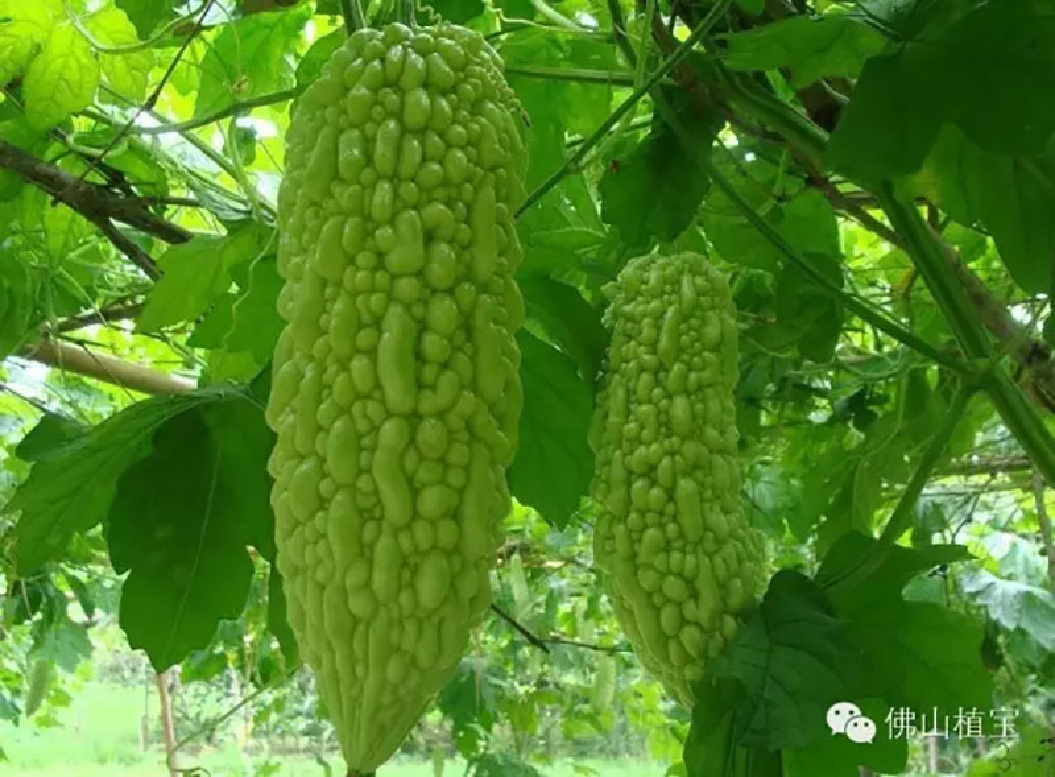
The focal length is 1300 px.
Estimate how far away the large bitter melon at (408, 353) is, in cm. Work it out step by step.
Opposite edges: (389, 23), (389, 758)
True span: about 32.8 cm
Apparent span = 758 - 23 = 735 px
Distance = focal length * true span / apparent span = 1300 * 32.8 / 735 = 58.0 cm
